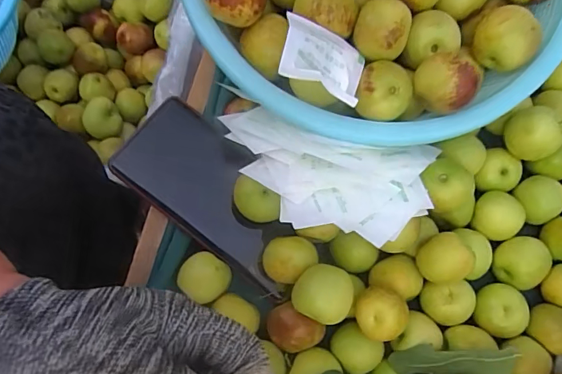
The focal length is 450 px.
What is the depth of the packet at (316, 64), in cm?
26.0
